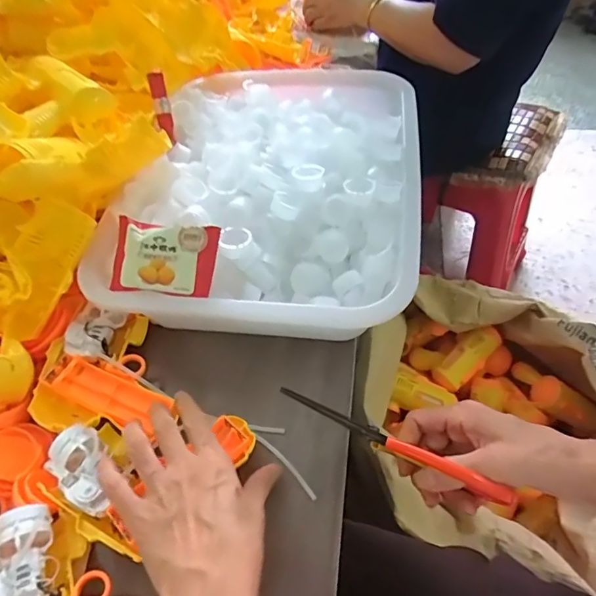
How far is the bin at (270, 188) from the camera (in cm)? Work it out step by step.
Endpoints: (83, 256), (421, 253)
Actual size ≈ 35.1 cm
Apparent size = √((421 − 83)² + (256 − 253)²) = 338 px
Focal length ≈ 470 px
Distance from the camera = focal length × actual size / apparent size = 470 × 35.1 / 338 = 48.8 cm
